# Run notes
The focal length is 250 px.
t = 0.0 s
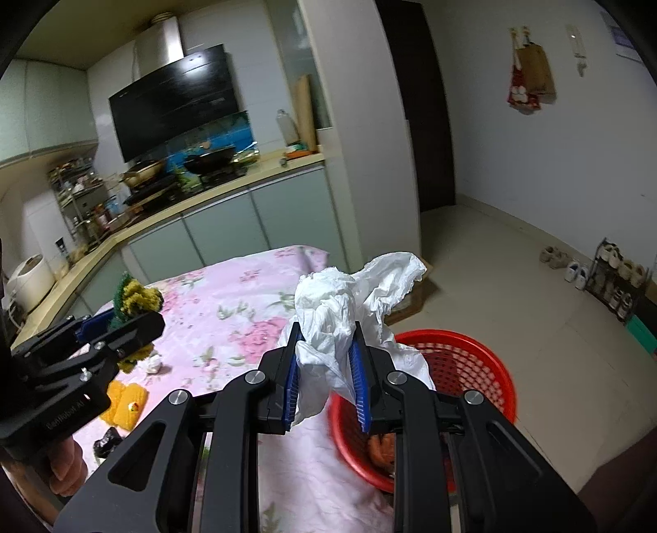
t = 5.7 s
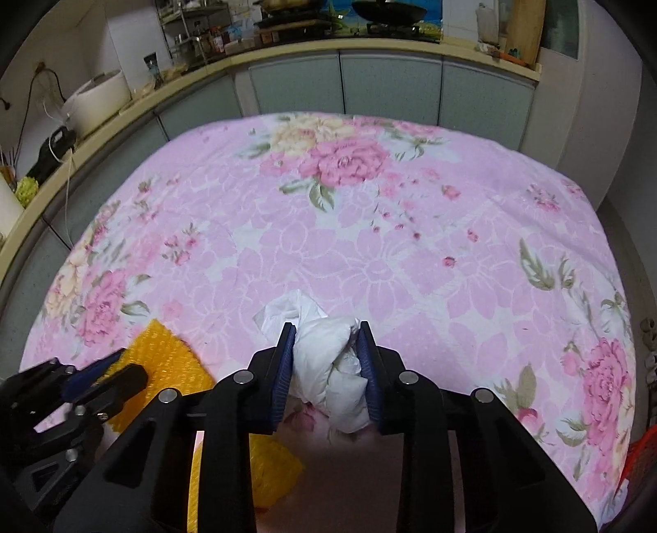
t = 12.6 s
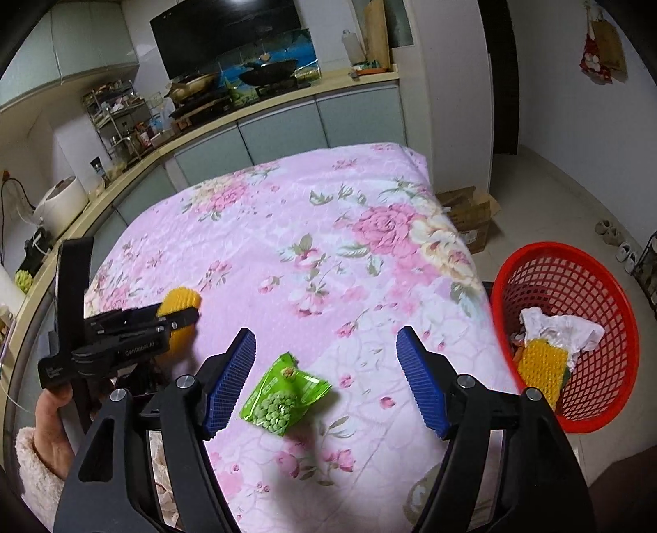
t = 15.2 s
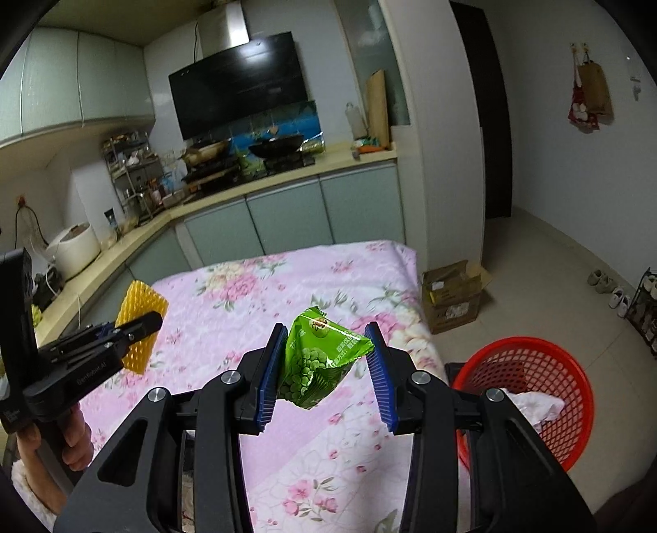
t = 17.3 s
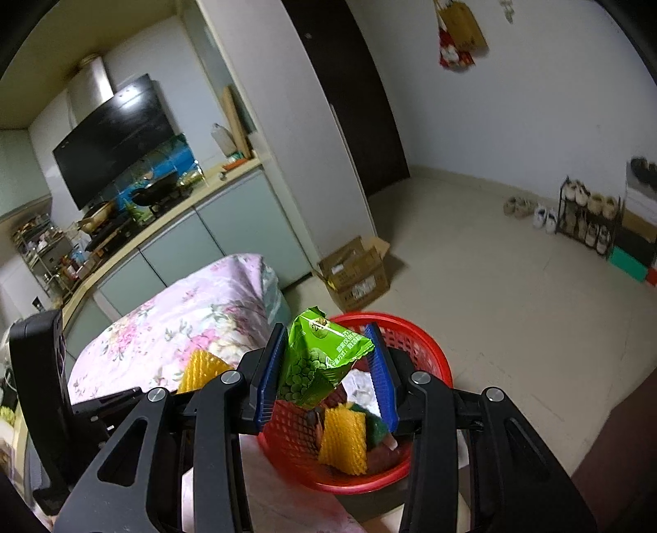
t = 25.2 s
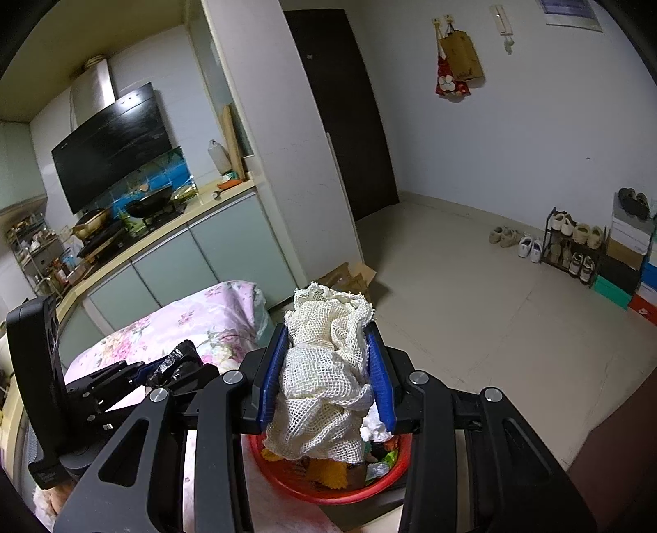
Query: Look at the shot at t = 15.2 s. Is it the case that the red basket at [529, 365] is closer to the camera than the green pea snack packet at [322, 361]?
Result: No.
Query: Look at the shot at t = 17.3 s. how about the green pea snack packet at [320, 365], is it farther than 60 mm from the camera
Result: Yes.
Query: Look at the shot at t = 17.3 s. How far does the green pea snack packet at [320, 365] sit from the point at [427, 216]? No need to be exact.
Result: About 1711 mm.
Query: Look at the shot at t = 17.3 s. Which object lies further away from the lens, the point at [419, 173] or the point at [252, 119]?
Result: The point at [419, 173].
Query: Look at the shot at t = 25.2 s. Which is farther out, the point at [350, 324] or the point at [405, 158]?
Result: The point at [405, 158].
